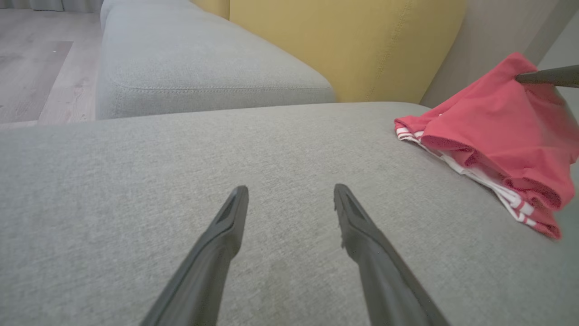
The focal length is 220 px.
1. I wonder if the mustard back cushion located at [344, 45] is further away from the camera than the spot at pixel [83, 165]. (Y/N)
Y
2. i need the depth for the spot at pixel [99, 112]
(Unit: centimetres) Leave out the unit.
40.6
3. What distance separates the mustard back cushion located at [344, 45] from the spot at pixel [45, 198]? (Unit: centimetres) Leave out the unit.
71.4
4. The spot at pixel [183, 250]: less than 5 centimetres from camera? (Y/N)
N
